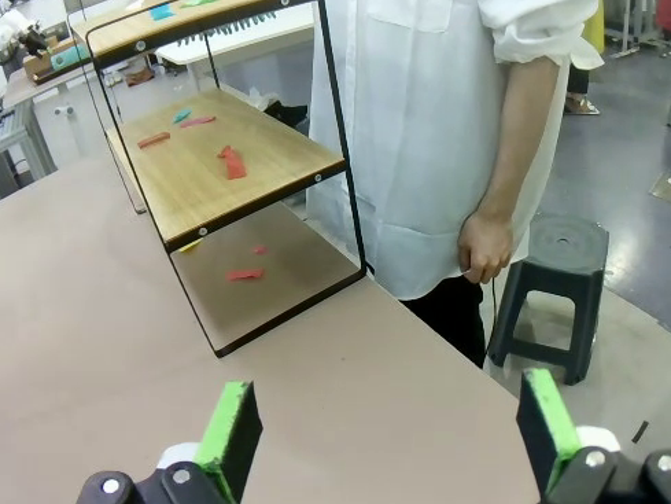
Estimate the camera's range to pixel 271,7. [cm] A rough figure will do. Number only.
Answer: 40
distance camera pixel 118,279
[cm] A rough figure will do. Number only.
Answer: 68
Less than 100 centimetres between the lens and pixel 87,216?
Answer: Yes
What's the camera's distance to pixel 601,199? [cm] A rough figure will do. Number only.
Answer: 208
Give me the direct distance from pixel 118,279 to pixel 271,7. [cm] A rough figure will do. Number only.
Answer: 46
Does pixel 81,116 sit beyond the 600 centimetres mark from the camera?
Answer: No
